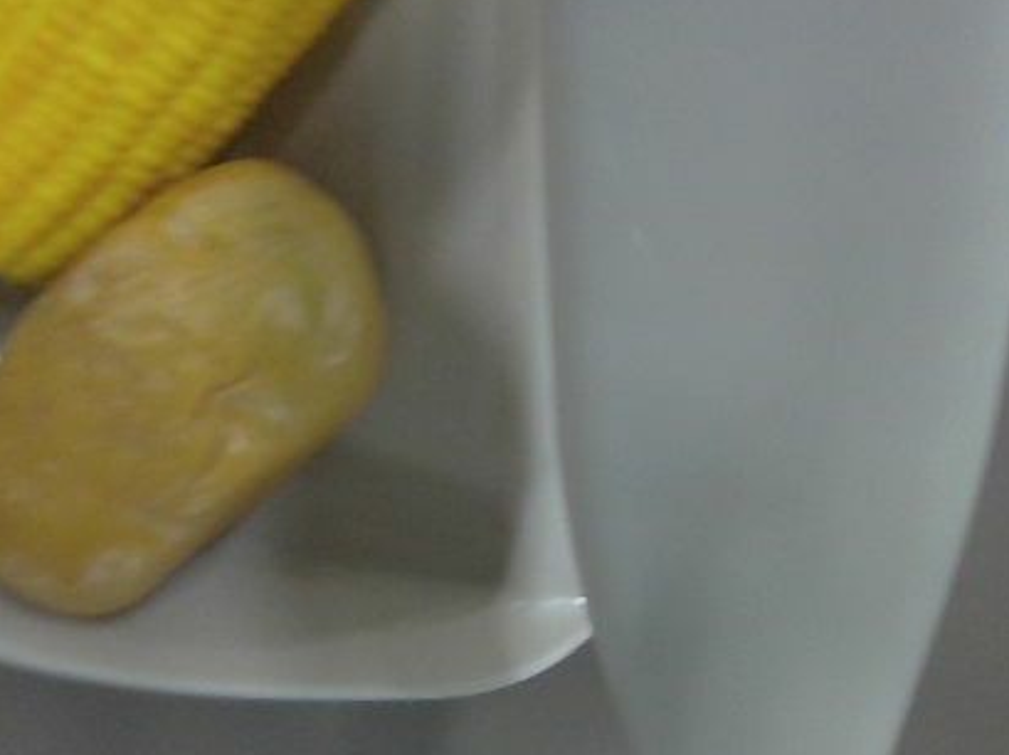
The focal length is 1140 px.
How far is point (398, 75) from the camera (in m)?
0.242
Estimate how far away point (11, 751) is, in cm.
29.0
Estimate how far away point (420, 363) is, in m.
0.260
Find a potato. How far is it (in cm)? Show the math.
Position in the image: (203, 349)
Endpoints: (62, 275), (258, 500)
Size in the image = √((258 - 62)² + (500 - 275)²) = 298 px
Actual size ≈ 5.3 cm
Distance = focal length · actual size / size in the image = 1140 · 5.3 / 298 = 20.3 cm
